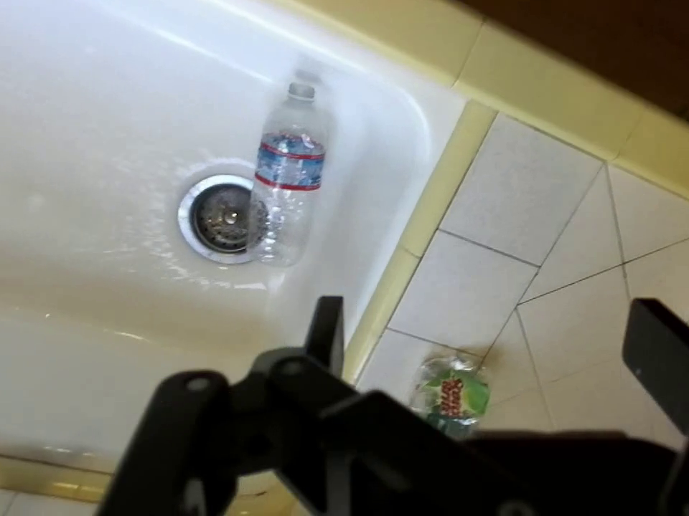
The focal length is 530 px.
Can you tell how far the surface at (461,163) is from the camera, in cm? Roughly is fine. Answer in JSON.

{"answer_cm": 44}

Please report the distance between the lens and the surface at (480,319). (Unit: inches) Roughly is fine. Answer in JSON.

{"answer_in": 20}

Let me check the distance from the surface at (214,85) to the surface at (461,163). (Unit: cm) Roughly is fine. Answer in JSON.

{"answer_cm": 27}

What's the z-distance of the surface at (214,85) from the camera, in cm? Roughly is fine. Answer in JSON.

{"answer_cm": 54}

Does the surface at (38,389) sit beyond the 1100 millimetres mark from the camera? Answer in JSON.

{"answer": false}

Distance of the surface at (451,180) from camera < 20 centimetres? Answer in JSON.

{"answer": false}

